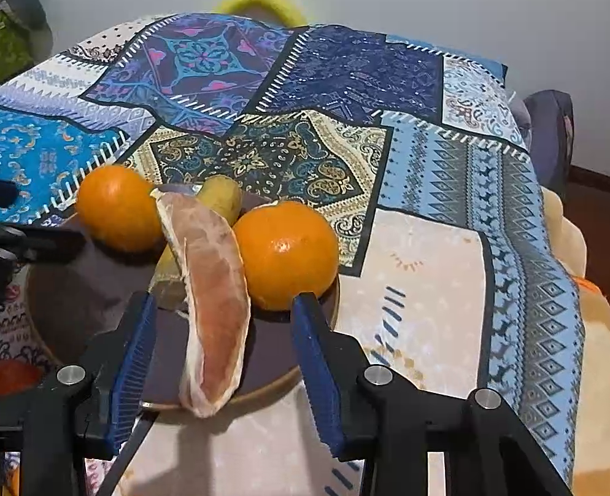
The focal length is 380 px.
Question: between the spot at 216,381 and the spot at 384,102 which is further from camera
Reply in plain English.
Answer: The spot at 384,102 is the farther one.

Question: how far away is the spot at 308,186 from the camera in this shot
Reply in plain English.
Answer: Depth: 31.0 centimeters.

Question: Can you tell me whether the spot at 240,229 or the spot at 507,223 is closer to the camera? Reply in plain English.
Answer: I'd say the spot at 240,229.

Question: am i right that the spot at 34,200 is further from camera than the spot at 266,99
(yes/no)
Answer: No

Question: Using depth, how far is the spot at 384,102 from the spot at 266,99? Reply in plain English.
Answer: Approximately 13.5 centimeters.

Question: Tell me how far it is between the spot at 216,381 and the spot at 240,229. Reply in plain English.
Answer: I'd say 8.8 centimeters.

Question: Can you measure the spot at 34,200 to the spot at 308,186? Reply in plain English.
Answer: roughly 23.6 centimeters

